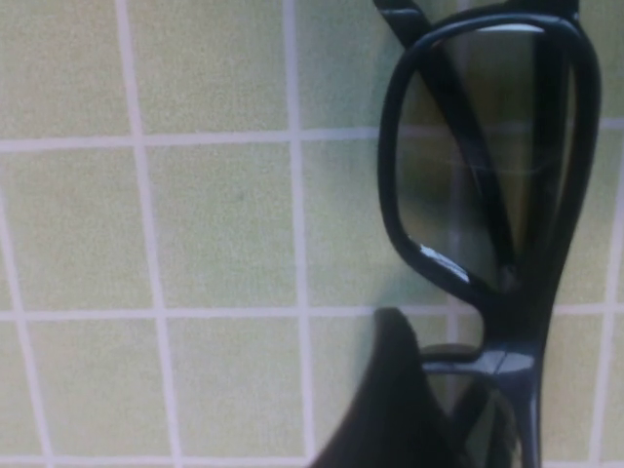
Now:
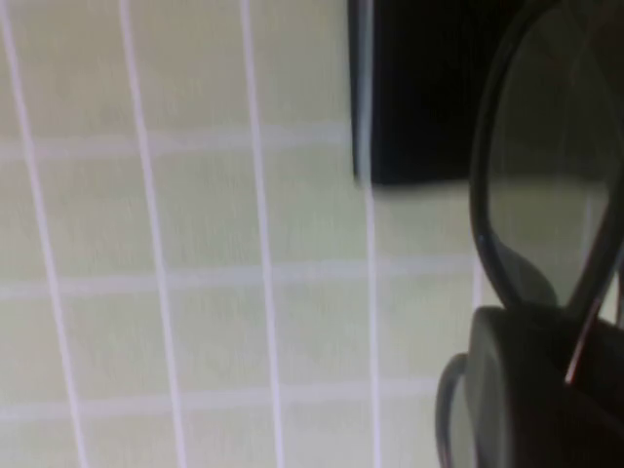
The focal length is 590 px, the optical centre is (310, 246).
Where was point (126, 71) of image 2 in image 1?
out of view
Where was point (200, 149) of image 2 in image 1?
out of view
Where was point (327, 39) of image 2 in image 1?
out of view
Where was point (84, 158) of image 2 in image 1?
out of view
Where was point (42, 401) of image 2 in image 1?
out of view
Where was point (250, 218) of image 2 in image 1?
out of view
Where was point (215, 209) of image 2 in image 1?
out of view
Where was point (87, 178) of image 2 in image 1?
out of view
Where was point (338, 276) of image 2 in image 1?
out of view
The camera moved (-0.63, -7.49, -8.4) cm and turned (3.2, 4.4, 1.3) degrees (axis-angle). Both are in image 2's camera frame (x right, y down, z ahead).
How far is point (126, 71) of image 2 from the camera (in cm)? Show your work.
Same point in image 1: out of view, so can't triangulate
Estimated depth ≈ 20.5 cm
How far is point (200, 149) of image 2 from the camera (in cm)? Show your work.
Same point in image 1: out of view, so can't triangulate
Estimated depth ≈ 21.3 cm
